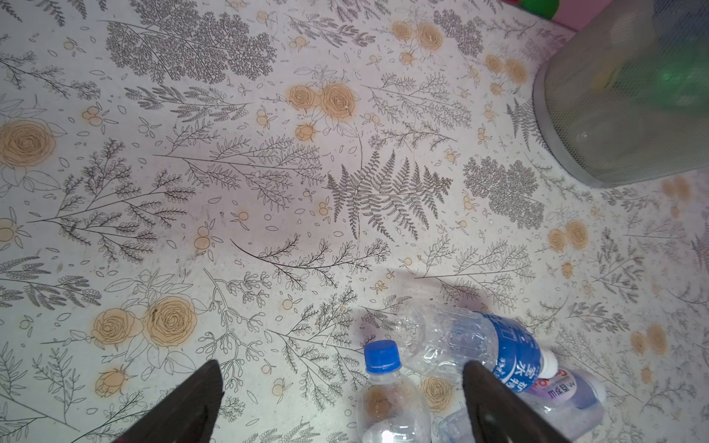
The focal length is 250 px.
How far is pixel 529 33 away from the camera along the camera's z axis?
0.384 meters

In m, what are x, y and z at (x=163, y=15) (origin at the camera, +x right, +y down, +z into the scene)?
(-0.186, -0.204, 0.252)

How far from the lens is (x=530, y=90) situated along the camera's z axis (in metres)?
0.363

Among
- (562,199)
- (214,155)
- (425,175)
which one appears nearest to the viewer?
(214,155)

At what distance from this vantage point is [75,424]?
0.603ft

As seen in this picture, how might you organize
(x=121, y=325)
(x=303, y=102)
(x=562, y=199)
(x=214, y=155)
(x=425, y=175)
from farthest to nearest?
(x=562, y=199), (x=425, y=175), (x=303, y=102), (x=214, y=155), (x=121, y=325)

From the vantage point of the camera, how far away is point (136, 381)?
0.647ft

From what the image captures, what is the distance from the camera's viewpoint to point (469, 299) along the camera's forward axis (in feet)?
0.923

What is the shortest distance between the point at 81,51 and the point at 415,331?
0.387 metres

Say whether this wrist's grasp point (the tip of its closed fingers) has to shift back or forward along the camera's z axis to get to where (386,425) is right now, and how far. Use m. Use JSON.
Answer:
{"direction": "forward", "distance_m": 0.109}

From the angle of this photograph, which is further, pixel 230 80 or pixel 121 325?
pixel 230 80

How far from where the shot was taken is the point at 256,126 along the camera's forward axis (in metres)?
0.256

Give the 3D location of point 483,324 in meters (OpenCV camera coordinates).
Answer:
(0.123, 0.079, 0.222)

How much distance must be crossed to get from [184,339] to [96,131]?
0.190 metres

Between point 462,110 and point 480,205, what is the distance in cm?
12.1

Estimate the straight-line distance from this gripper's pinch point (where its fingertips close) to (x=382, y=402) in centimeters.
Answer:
17.5

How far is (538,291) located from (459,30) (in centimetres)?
34.5

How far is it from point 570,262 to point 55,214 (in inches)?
21.62

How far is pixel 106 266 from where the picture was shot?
0.205 metres

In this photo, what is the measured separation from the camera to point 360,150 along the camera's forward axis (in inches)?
11.00

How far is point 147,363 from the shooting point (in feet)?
0.659

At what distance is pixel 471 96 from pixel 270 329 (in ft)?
1.194

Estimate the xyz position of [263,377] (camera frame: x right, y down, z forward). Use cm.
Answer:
(-7.3, 12.1, 21.9)

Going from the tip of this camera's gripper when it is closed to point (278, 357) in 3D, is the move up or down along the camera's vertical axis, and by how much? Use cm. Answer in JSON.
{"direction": "down", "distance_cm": 5.7}

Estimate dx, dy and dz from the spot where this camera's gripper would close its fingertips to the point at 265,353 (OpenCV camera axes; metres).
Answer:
(-0.072, 0.053, 0.127)

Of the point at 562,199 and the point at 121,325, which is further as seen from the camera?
the point at 562,199

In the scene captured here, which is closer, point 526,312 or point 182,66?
point 182,66
